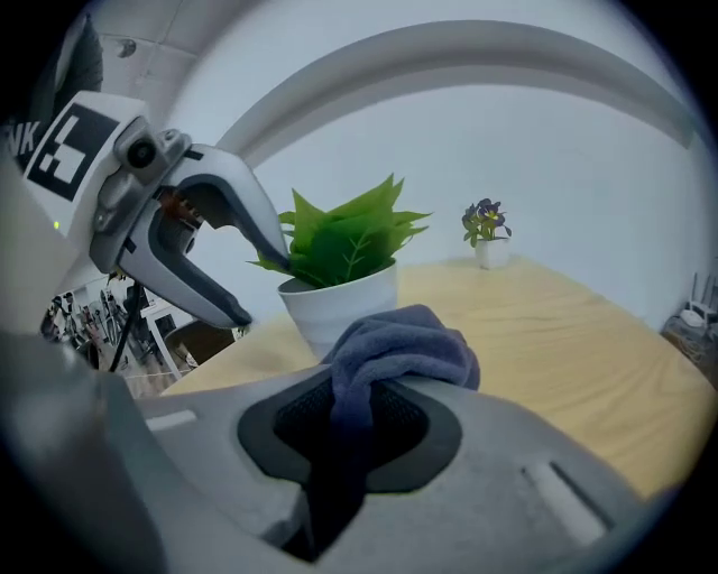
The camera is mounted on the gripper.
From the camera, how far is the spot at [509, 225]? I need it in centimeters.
Roughly 39.3 cm from the viewpoint.
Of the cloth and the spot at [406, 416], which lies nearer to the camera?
That's the spot at [406, 416].
